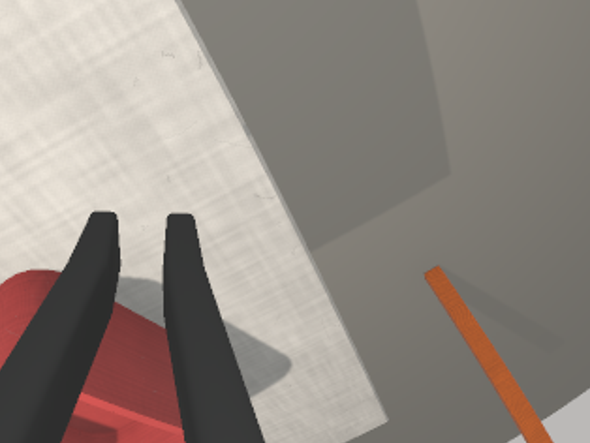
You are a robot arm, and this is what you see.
From where this photo was taken, how far away is the spot at x=525, y=308? Give it in cm.
234.5
I want the depth gap: how far behind the spot at x=117, y=365 is the bin at x=94, y=440? Give it in cm.
10.4
Depth check: is the spot at x=173, y=19 in front of the spot at x=395, y=158 from the camera's point of view?
yes
